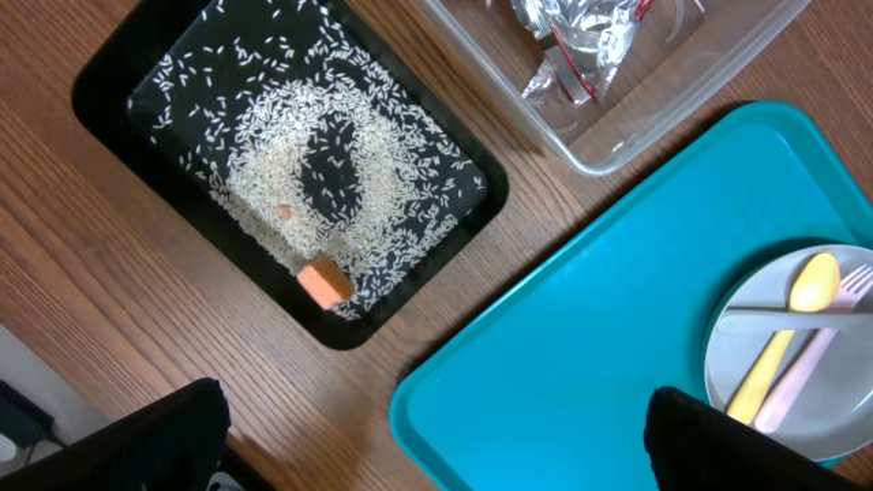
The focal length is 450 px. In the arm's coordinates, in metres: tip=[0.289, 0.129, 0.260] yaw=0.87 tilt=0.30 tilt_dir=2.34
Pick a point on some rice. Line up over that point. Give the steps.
Rice: at (273, 160)
Where the gripper would land: (427, 237)
Offset right in the image ≈ -0.120 m
Offset up in the image ≈ 0.060 m
Image right, in the arm's axes = (cos(yaw), sin(yaw)) = (cos(0.87), sin(0.87)) = (0.645, 0.764)
Image up, in the arm's axes = (-sin(yaw), cos(yaw)) = (-0.764, 0.645)
Move = offset right · image right + offset up · image up = -0.120 · (0.645, 0.764) + 0.060 · (-0.764, 0.645) = (-0.123, -0.053) m
Goal = tip + move = (0.289, 0.129) + (-0.123, -0.053) = (0.166, 0.076) m
Distance to move = √((-0.123)² + (-0.053)²) = 0.134 m
Lined up before the move (within 0.02 m)? 0.134 ≥ 0.02, so no
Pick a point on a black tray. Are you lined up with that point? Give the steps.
Black tray: at (137, 143)
Where the gripper would land: (427, 237)
Offset right in the image ≈ -0.222 m
Offset up in the image ≈ 0.072 m
Image right, in the arm's axes = (cos(yaw), sin(yaw)) = (cos(0.87), sin(0.87)) = (0.645, 0.764)
Image up, in the arm's axes = (-sin(yaw), cos(yaw)) = (-0.764, 0.645)
Move = offset right · image right + offset up · image up = -0.222 · (0.645, 0.764) + 0.072 · (-0.764, 0.645) = (-0.198, -0.123) m
Goal = tip + move = (0.289, 0.129) + (-0.198, -0.123) = (0.091, 0.006) m
Distance to move = √((-0.198)² + (-0.123)²) = 0.233 m
Lined up (within 0.02 m)? 0.233 ≥ 0.02, so no
